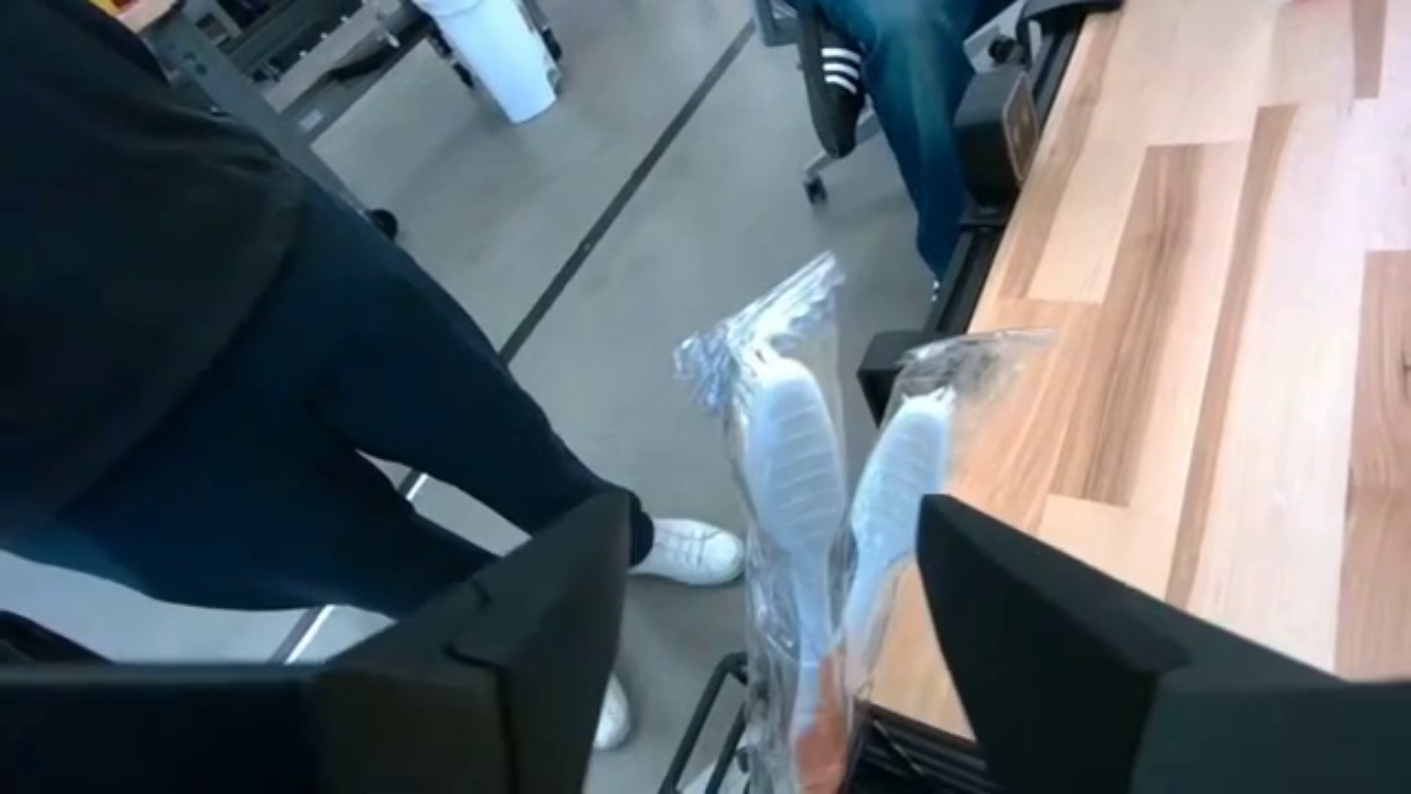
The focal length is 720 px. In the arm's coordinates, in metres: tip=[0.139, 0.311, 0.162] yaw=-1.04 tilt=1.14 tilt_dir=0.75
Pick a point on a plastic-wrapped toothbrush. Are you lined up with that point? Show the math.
Plastic-wrapped toothbrush: pixel (909, 462)
Where the gripper would land if lowered vertically: (797, 553)
Gap right in the image ≈ 0.020 m
Gap up in the image ≈ 0.016 m
Image right, in the arm's axes = (cos(yaw), sin(yaw)) = (cos(-1.04), sin(-1.04)) = (0.506, -0.862)
Image up, in the arm's axes = (-sin(yaw), cos(yaw)) = (0.862, 0.506)
Move = gap right · image right + gap up · image up = 0.020 · (0.506, -0.862) + 0.016 · (0.862, 0.506) = (0.024, -0.009) m
New position = tip + move = (0.139, 0.311) + (0.024, -0.009) = (0.163, 0.302) m
Length of the move = √(0.024² + (-0.009)²) = 0.026 m
Lined up (within 0.02 m)? 0.026 ≥ 0.02, so no
